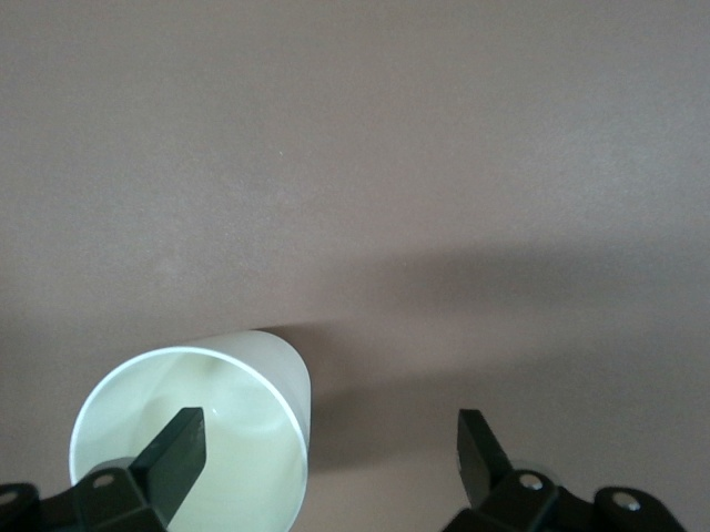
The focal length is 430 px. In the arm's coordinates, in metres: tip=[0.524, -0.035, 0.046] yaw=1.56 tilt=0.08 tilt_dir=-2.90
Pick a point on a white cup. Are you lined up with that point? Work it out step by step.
White cup: pixel (242, 470)
Where the gripper would land: (340, 392)
Offset right in the picture ~ -0.043 m
Offset up in the picture ~ -0.027 m
Picture right, in the arm's axes = (cos(yaw), sin(yaw)) = (cos(1.56), sin(1.56)) = (0.011, 1.000)
Picture up, in the arm's axes = (-sin(yaw), cos(yaw)) = (-1.000, 0.011)
Move = offset right * picture right + offset up * picture up = -0.043 * (0.011, 1.000) + (-0.027) * (-1.000, 0.011) = (0.027, -0.043) m
New position = tip + move = (0.524, -0.035) + (0.027, -0.043) = (0.551, -0.078) m
Length of the move = sqrt(0.027**2 + (-0.043)**2) = 0.051 m
Lined up (within 0.02 m)? 0.051 >= 0.02, so no
